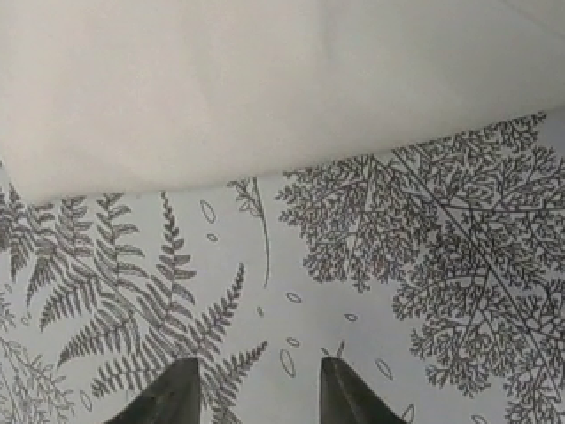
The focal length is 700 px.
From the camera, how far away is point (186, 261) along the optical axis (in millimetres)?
254

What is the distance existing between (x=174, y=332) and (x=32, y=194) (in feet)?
0.244

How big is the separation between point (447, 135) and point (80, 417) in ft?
0.653

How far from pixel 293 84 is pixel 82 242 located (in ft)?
0.378

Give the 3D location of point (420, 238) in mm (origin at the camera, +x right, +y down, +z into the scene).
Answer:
(41, 8, 208)

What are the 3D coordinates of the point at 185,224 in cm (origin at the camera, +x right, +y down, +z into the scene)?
(-3.5, 0.5, 25.2)

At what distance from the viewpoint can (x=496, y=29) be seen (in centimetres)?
18.8

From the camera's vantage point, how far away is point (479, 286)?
201 mm

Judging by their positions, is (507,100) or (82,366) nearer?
(507,100)

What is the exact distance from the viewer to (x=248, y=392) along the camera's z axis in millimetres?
247

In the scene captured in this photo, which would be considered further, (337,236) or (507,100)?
(337,236)

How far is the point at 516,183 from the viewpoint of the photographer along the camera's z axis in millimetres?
193

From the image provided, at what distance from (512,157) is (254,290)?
96 millimetres

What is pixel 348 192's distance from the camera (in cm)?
21.8

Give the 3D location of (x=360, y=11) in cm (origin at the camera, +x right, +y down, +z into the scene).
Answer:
(2.2, -5.7, 20.7)

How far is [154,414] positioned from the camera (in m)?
0.105

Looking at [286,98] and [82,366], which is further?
[82,366]

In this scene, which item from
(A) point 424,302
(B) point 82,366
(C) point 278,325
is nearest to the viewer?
(A) point 424,302

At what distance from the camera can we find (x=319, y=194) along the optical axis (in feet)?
0.733

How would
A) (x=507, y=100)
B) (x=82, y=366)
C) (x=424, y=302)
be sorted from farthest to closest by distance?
(x=82, y=366) → (x=424, y=302) → (x=507, y=100)

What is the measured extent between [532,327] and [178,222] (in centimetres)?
12.7

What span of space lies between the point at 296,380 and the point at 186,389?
117mm

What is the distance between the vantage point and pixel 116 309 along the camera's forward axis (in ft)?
0.903
